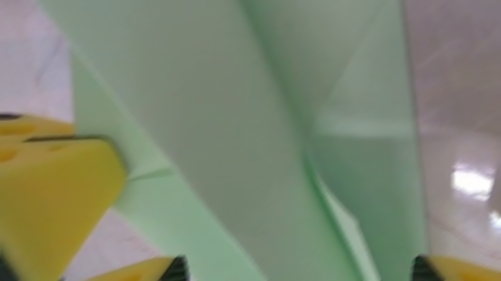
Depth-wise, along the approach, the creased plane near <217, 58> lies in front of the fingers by 0.05 meters.
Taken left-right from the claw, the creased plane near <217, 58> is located 0.02 meters left.
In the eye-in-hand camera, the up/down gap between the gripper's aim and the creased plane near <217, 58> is 0.03 meters up.
